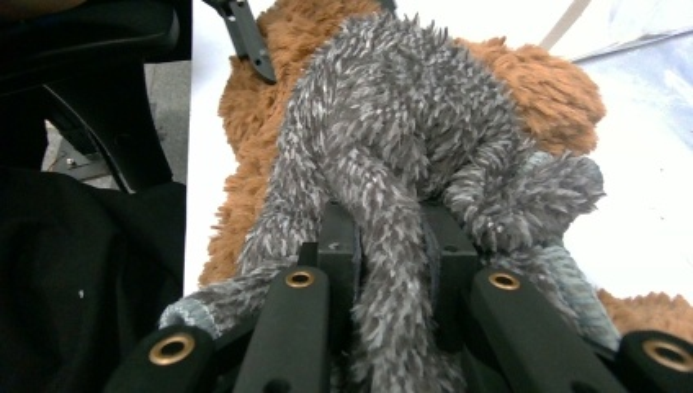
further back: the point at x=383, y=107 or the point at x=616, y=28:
The point at x=616, y=28
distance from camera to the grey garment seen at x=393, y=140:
9.3 centimetres
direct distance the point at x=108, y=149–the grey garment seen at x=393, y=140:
50.7 centimetres
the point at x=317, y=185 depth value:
10.3 centimetres
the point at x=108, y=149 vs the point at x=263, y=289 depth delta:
38.5 centimetres
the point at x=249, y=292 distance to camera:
8.6 centimetres
